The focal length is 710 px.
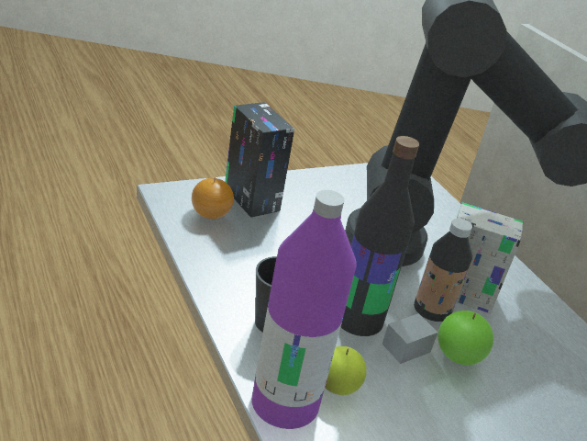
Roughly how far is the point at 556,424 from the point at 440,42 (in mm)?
540

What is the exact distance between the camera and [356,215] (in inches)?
48.52

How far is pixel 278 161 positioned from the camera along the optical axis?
119.8 centimetres

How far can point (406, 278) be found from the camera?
116.3cm

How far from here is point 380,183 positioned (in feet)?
3.64

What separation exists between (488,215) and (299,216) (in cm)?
34.1

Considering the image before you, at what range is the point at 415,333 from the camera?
99.6cm

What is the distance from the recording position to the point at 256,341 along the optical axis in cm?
98.9

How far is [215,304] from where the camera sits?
103.9 cm

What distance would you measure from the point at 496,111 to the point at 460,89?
0.54 m

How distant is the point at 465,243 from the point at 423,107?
0.697 feet

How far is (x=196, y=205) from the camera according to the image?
1.19 m

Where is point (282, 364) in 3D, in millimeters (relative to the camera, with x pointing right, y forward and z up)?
(-13, 816, -165)

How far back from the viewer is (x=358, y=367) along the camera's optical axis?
0.90m

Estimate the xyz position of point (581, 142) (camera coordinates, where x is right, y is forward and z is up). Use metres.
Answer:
(0.433, 1.057, 0.116)

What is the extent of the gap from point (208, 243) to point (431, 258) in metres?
0.36

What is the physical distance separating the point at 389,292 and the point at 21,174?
1.78m

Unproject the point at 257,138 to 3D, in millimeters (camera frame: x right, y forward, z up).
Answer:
(-59, 1165, 135)
